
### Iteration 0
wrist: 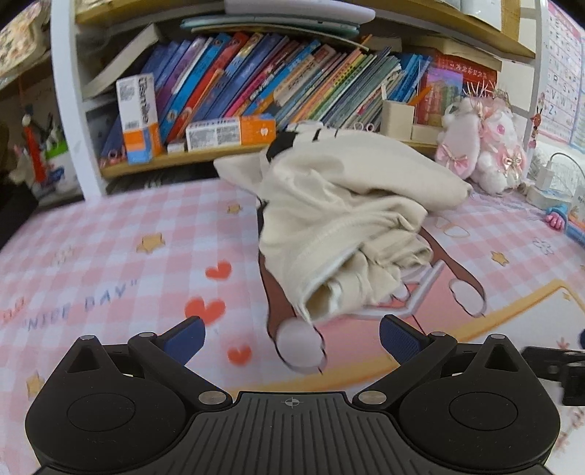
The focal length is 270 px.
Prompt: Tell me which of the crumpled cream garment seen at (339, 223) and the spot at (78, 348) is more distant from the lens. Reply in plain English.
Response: Of the crumpled cream garment seen at (339, 223) and the spot at (78, 348), the one with the larger depth is the crumpled cream garment seen at (339, 223).

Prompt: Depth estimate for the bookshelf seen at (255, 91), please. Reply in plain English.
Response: From the viewpoint of this photo, the bookshelf seen at (255, 91) is 398mm away.

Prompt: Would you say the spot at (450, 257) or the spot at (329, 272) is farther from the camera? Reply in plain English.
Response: Between the spot at (450, 257) and the spot at (329, 272), the more distant from the lens is the spot at (450, 257).


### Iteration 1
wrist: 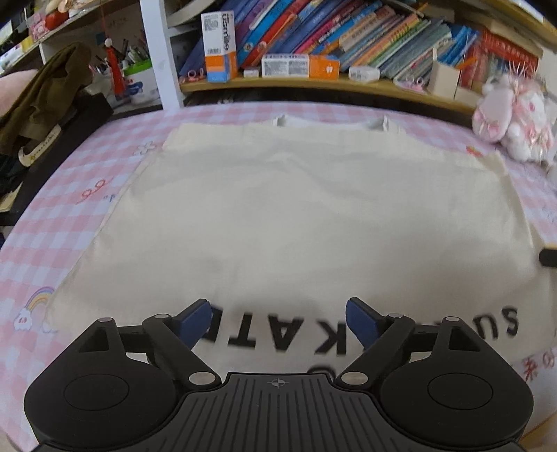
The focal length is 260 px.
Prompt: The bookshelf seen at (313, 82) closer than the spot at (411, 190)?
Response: no


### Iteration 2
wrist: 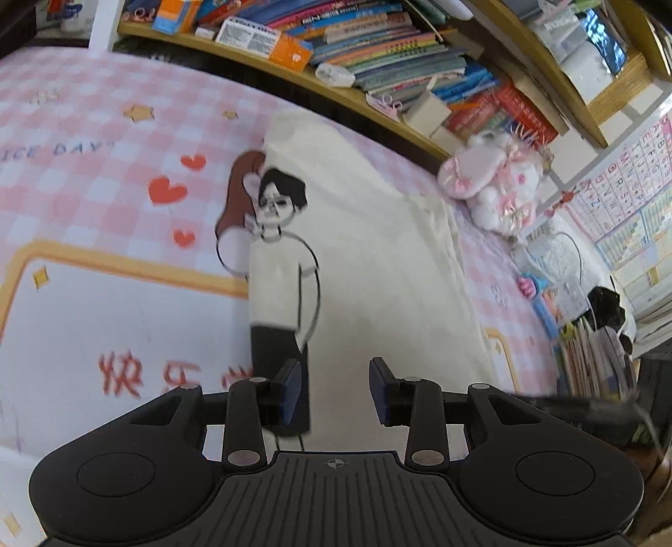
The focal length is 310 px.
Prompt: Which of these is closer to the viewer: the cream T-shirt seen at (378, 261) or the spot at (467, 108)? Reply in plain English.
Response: Looking at the cream T-shirt seen at (378, 261) and the spot at (467, 108), the camera sits closer to the cream T-shirt seen at (378, 261).

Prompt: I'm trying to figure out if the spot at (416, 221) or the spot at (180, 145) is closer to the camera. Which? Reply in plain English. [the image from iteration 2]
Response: Of the spot at (416, 221) and the spot at (180, 145), the camera is closer to the spot at (180, 145).

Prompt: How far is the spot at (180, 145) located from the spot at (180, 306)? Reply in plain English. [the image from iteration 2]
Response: As the crow flies, the spot at (180, 145) to the spot at (180, 306) is 167mm.

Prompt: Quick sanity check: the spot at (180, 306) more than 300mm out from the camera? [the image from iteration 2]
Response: no

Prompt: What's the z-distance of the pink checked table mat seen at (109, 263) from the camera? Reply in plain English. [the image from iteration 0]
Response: The pink checked table mat seen at (109, 263) sits 244mm from the camera.

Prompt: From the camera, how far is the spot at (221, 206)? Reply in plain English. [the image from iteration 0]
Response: From the lens, the spot at (221, 206) is about 329mm away.

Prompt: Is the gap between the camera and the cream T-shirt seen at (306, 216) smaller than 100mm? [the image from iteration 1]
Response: no

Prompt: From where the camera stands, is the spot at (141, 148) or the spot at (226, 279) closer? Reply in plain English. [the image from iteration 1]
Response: Depth-wise, of the spot at (141, 148) and the spot at (226, 279), the nearer is the spot at (226, 279).

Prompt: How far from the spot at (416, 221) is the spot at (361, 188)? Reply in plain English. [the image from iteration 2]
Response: The spot at (361, 188) and the spot at (416, 221) sit about 81mm from each other.

